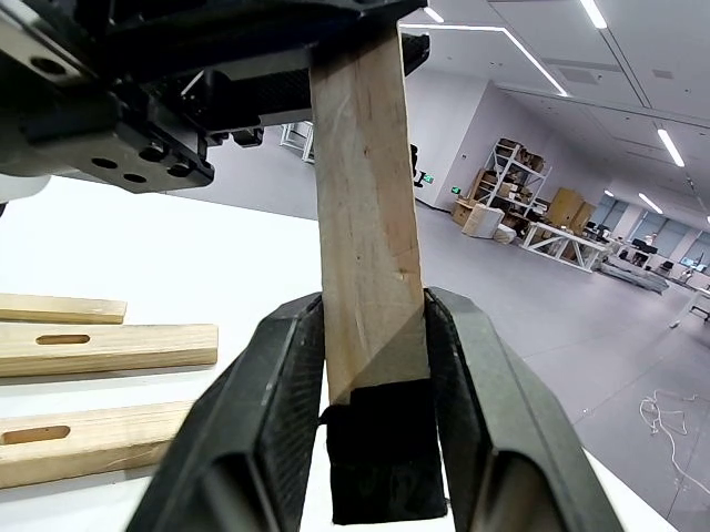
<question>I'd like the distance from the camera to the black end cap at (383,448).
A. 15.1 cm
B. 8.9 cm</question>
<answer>B</answer>
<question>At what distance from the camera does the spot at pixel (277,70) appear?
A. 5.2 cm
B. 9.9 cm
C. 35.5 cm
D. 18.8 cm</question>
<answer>B</answer>
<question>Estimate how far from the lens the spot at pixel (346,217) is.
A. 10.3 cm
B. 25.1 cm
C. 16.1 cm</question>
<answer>A</answer>
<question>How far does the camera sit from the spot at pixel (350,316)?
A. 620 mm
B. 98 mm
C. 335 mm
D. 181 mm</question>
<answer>B</answer>
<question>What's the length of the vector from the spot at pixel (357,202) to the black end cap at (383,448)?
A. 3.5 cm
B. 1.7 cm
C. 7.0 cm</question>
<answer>C</answer>
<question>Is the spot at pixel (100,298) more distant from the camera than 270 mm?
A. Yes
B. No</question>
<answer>A</answer>
